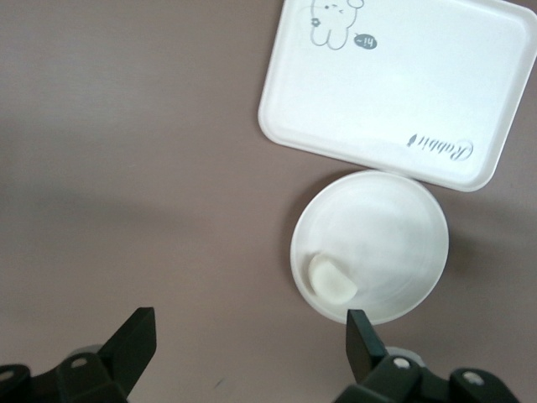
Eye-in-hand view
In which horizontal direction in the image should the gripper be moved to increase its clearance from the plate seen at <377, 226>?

Left.

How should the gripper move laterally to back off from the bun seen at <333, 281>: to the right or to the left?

Left.

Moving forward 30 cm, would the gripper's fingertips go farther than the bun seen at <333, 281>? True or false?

True.

